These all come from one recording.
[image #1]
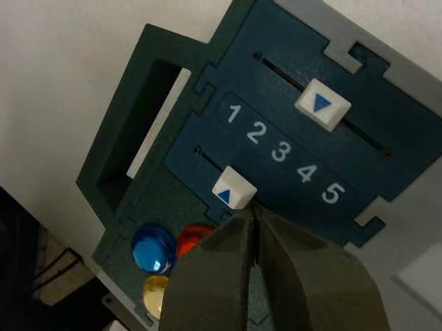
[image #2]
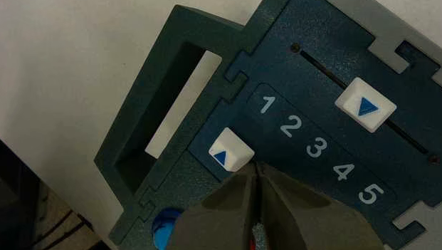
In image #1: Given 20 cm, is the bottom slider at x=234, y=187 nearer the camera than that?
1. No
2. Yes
2.
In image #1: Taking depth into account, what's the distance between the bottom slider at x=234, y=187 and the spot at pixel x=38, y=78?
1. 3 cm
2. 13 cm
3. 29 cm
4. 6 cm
3.
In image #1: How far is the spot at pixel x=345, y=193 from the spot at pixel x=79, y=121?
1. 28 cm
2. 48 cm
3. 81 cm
1.
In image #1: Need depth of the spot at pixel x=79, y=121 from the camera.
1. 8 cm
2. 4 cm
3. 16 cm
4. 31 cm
4.
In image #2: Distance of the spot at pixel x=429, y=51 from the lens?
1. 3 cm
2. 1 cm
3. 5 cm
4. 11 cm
4.
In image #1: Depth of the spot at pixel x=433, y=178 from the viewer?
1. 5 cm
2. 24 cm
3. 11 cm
3.
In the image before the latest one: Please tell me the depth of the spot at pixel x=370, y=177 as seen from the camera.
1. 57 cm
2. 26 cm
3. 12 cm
3.
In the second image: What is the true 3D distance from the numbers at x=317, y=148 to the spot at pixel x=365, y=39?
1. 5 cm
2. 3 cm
1.
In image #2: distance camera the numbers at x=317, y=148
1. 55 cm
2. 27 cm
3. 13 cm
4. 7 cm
3.
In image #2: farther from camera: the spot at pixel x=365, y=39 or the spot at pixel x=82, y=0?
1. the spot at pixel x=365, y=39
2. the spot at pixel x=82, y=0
2.
